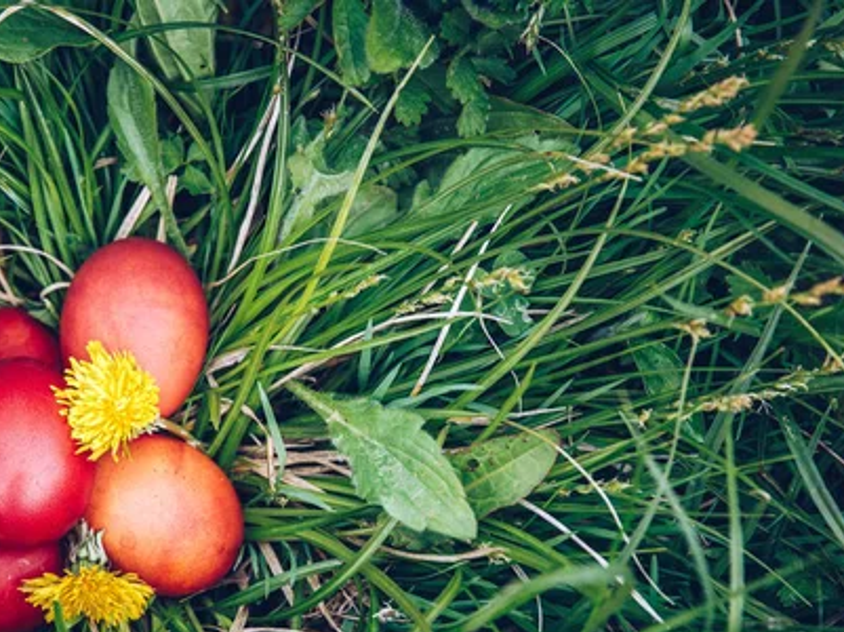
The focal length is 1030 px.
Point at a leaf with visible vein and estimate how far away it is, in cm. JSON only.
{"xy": [396, 464], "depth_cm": 30.7}
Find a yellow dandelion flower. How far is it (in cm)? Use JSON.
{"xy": [91, 595], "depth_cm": 29.7}
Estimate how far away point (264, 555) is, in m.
0.34
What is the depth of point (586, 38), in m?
0.33
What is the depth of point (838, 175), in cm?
32.2
